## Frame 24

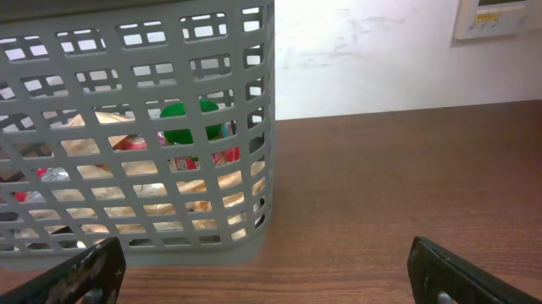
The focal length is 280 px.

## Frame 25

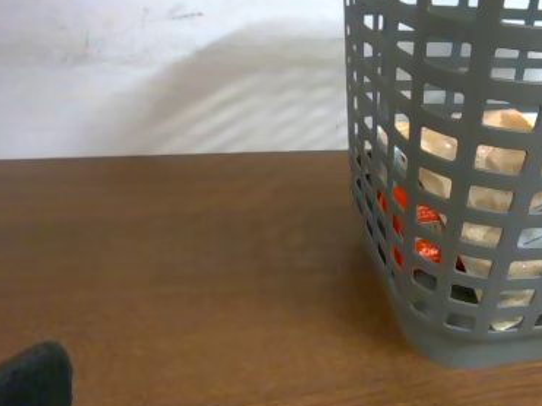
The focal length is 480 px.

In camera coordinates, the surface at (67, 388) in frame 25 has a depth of 3.5 inches.
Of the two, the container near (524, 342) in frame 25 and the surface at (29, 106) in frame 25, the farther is the surface at (29, 106) in frame 25.
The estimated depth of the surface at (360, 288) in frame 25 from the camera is 15.3 inches.
